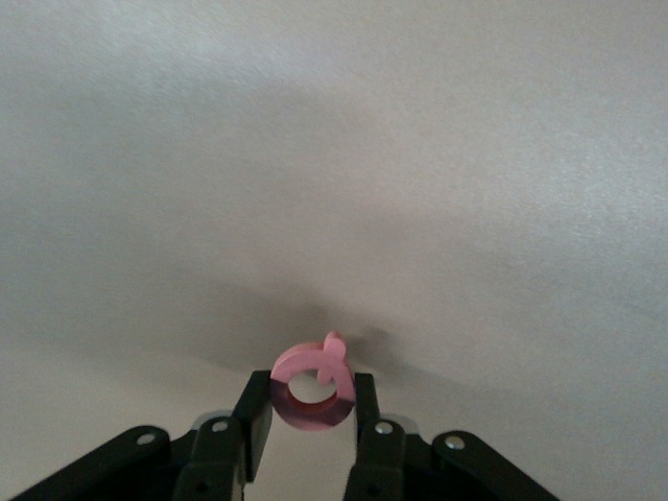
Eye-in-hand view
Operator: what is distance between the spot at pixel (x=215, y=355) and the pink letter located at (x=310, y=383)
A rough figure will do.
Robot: Approx. 5 centimetres.
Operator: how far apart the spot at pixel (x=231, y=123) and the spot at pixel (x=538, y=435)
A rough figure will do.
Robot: Approx. 19 centimetres.
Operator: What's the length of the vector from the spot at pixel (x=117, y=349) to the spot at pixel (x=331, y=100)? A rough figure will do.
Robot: Approx. 15 centimetres.
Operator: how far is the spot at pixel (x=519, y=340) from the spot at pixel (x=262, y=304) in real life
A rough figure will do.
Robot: Approx. 11 centimetres.
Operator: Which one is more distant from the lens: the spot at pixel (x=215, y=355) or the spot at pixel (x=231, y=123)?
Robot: The spot at pixel (x=215, y=355).
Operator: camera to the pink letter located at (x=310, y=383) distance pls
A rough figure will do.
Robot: Approx. 18 centimetres.
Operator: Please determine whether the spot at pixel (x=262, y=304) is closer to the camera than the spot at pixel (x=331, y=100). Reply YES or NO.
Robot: NO.
